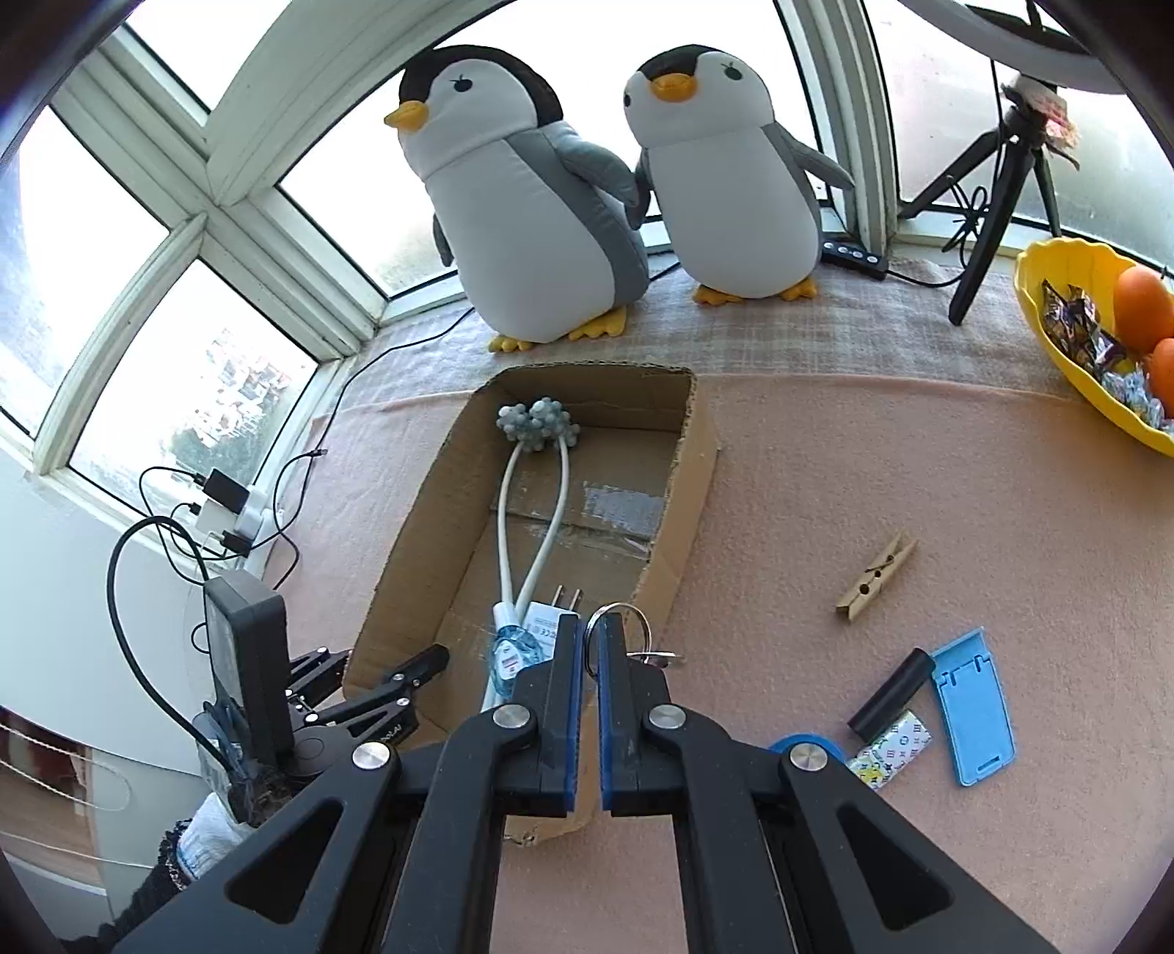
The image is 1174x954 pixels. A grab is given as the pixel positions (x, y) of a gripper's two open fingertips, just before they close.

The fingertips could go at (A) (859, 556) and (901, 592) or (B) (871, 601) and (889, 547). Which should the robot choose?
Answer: A

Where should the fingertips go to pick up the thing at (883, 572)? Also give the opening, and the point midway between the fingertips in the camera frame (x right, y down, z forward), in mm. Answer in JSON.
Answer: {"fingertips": [[856, 554], [903, 597]], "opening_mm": 36, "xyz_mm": [152, 34, 203]}

